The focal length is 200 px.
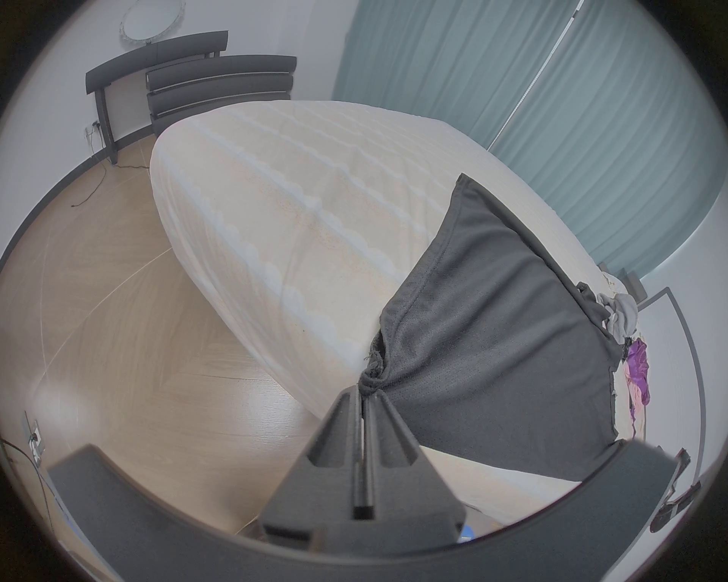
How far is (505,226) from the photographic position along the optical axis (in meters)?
0.278

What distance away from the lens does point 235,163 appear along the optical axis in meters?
0.176

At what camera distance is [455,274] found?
0.178 m

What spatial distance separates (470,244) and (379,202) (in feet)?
0.381

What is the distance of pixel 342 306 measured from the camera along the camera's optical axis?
13.8 centimetres

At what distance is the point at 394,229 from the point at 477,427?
18.8cm

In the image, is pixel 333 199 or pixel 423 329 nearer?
pixel 423 329

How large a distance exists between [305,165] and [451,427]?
0.290 metres

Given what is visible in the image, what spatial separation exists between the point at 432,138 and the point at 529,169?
120.0 centimetres

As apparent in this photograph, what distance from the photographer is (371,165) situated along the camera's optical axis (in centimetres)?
24.9

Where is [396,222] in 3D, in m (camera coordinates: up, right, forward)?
(0.072, 0.034, 0.198)

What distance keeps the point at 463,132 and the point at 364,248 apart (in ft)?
5.788

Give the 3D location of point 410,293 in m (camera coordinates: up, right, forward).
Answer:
(-0.002, 0.037, 0.153)

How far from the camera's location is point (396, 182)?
0.245 m

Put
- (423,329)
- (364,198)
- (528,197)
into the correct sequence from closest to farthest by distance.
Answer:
(423,329)
(364,198)
(528,197)

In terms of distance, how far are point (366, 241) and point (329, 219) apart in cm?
4.0

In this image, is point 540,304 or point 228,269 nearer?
point 228,269

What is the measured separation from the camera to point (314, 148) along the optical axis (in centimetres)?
23.1

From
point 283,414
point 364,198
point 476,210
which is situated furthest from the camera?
point 283,414

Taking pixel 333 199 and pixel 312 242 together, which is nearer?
pixel 312 242

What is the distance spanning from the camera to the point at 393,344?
0.123 m

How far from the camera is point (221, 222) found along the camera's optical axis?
0.147 meters

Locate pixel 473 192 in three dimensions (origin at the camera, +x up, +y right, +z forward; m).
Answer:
(0.172, 0.191, 0.293)
